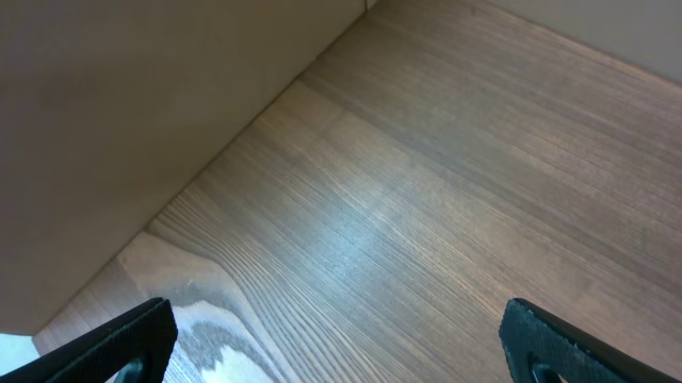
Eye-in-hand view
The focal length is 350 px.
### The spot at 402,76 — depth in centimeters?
Approximately 51.8 centimetres.

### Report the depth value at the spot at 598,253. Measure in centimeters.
Approximately 37.8 centimetres.

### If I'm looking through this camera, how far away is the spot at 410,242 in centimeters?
Approximately 42.0 centimetres.

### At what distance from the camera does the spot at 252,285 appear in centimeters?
Approximately 43.4 centimetres.

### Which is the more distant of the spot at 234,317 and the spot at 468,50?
The spot at 468,50.

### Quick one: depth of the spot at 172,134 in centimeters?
Approximately 44.0 centimetres.

